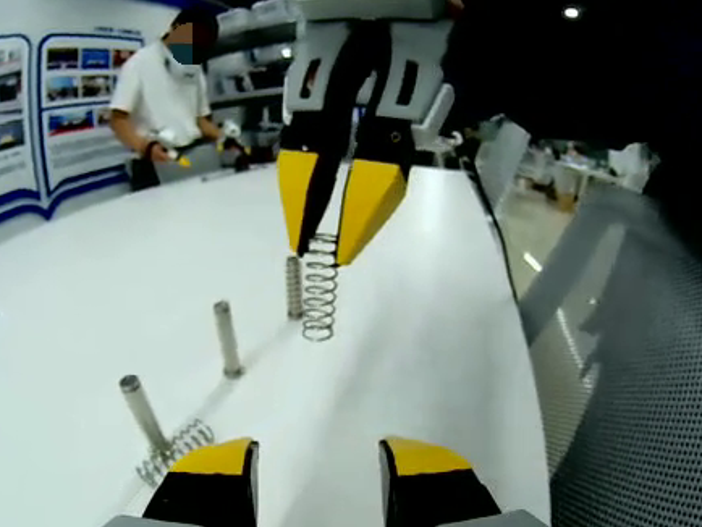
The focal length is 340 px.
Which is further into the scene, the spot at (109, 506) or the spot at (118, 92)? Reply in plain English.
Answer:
The spot at (118, 92) is the more distant one.
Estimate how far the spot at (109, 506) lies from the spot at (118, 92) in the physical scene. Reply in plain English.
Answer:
~1351 millimetres
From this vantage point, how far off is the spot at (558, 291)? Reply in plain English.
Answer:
Looks like 298 millimetres.
